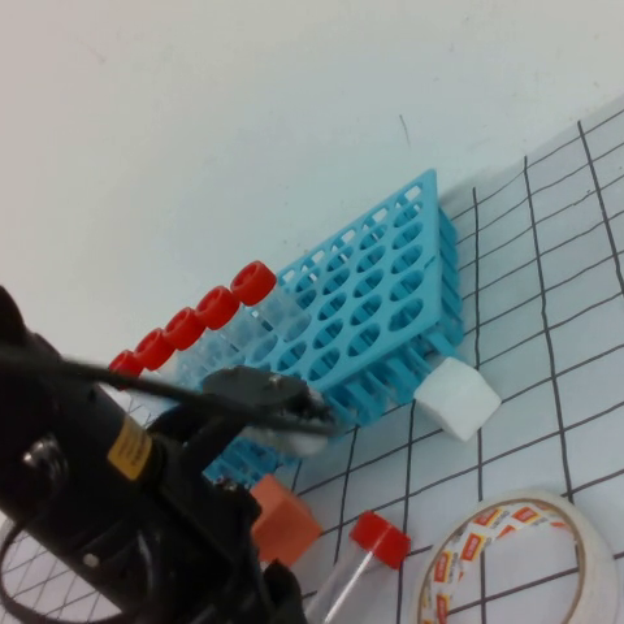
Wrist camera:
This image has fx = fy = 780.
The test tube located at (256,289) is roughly 2.2 centimeters across.
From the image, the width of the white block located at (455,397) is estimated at 3.6 centimeters.
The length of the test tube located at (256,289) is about 5.3 centimeters.
